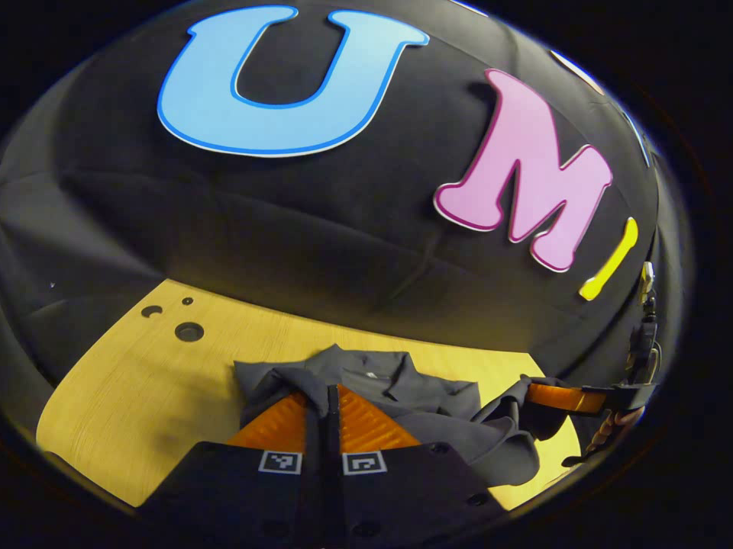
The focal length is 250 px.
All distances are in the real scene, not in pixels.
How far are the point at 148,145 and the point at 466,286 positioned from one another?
1.899ft

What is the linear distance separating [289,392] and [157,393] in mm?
269

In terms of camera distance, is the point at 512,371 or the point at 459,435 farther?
the point at 512,371

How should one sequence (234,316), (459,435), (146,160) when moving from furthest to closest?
(234,316)
(146,160)
(459,435)

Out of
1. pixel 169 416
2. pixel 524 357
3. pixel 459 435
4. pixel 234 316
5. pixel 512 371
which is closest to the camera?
pixel 459 435

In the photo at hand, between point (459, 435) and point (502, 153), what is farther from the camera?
point (502, 153)

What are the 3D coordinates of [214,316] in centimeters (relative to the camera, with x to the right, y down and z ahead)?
(-28.4, 9.0, 39.2)

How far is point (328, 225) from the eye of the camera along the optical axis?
324 millimetres

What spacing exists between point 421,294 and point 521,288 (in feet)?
0.727

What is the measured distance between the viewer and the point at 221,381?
27.6cm

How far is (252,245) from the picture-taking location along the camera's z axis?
1.108 feet

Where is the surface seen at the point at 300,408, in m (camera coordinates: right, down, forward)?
(-0.029, 0.073, 0.098)

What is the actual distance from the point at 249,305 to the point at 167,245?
0.216 meters

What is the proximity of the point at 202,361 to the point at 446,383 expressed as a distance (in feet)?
1.491

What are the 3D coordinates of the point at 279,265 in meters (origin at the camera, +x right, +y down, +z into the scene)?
(-0.137, -0.016, 0.370)

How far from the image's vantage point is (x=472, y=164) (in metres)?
0.274

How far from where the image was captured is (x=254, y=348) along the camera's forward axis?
36.6 cm

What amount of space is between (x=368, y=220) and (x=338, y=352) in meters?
0.254

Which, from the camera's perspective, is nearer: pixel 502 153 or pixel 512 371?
pixel 502 153

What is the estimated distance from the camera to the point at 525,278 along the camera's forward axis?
41.1 centimetres

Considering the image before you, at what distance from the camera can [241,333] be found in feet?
1.261

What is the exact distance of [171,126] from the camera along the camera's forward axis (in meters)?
0.182

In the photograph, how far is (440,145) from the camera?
261 millimetres
